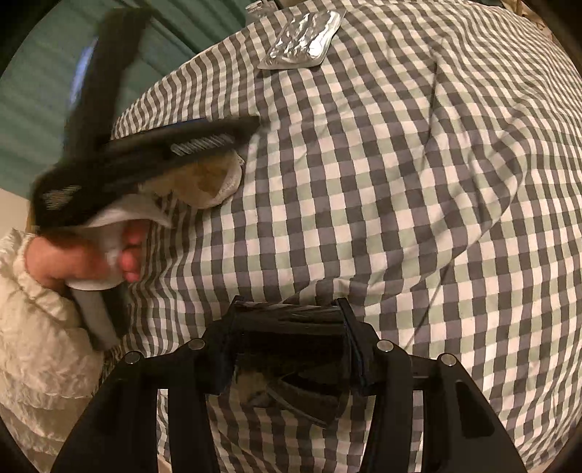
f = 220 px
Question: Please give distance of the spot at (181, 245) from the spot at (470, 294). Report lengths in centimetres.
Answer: The distance separating the spot at (181, 245) and the spot at (470, 294) is roughly 20 centimetres.

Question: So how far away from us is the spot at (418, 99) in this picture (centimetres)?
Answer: The distance from the camera to the spot at (418, 99) is 11 centimetres.

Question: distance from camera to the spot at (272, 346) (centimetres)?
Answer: The estimated depth of the spot at (272, 346) from the camera is 8 centimetres.

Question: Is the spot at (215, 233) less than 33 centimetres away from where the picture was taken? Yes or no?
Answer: Yes

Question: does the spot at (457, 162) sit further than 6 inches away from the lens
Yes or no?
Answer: No

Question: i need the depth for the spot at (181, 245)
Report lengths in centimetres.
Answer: The spot at (181, 245) lies at roughly 16 centimetres from the camera.

